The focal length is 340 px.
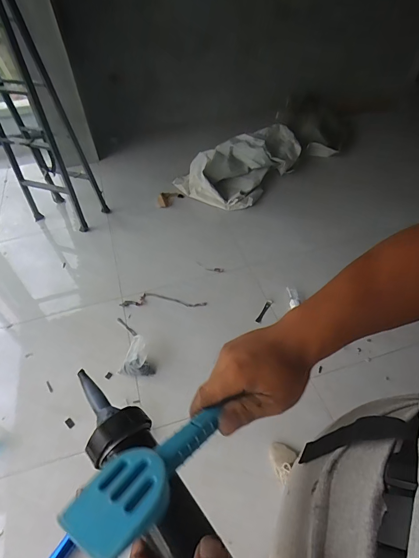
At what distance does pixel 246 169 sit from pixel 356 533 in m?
2.30

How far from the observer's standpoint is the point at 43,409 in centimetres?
147.4

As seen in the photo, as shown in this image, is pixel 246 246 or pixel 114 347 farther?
pixel 246 246

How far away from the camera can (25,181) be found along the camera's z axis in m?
2.09

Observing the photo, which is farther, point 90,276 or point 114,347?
point 90,276

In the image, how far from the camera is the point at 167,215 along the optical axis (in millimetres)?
2167

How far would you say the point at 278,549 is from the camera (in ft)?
1.16

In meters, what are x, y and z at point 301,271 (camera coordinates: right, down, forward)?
(0.561, -0.047, 2.070)

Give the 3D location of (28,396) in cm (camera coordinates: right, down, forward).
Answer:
(-81.9, 53.0, 152.9)

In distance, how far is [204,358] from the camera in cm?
163.4

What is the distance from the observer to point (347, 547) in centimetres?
28.6

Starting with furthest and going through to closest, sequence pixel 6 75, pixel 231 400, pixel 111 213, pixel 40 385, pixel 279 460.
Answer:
pixel 111 213 > pixel 6 75 > pixel 40 385 > pixel 279 460 > pixel 231 400

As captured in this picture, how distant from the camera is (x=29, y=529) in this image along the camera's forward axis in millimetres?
1181

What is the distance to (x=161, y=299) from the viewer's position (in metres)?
1.83

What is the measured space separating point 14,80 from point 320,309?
6.758 feet

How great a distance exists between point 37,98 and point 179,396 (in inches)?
63.31

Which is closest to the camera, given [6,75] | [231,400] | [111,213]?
[231,400]

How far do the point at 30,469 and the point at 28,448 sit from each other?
0.310 feet

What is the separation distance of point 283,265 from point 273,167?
0.82 m

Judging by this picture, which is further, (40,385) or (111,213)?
(111,213)

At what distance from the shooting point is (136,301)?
180.3 centimetres

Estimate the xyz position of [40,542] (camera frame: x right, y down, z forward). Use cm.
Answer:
(-56.7, 88.5, 113.6)

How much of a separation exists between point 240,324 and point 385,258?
1.39 metres
